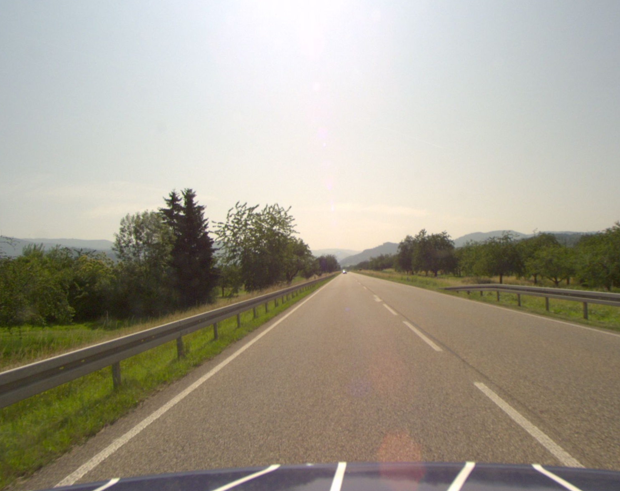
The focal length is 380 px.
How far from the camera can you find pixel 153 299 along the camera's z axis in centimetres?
3881

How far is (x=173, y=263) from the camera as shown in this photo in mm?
46893

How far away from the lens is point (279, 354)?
7796 mm

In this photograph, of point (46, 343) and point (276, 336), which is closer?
point (276, 336)

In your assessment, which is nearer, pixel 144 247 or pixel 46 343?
pixel 46 343

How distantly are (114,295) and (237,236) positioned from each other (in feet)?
47.3

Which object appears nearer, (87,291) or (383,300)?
(383,300)

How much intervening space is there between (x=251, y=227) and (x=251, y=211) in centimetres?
318

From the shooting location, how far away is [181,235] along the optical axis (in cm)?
4922

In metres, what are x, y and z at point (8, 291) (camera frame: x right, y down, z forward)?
(-17.63, 2.78, 23.84)

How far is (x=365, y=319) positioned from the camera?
12685 millimetres

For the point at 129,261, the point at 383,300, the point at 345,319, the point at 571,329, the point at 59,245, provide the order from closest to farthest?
the point at 571,329
the point at 345,319
the point at 383,300
the point at 129,261
the point at 59,245

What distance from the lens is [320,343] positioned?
8.70m

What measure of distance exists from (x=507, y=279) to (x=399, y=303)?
52334 mm

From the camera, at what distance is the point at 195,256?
4782 cm

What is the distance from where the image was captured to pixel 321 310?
1599 centimetres

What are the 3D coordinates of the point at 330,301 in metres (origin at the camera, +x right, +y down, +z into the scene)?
(1.19, 3.05, 20.53)

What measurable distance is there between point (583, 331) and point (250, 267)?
2727 centimetres

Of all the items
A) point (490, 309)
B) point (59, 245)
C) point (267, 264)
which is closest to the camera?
point (490, 309)

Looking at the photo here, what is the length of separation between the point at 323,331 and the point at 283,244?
25.3m

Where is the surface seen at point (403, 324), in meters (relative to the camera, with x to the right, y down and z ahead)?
(2.82, 2.37, 10.94)

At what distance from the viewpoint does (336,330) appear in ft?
34.1

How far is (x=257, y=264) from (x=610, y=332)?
28.1 m
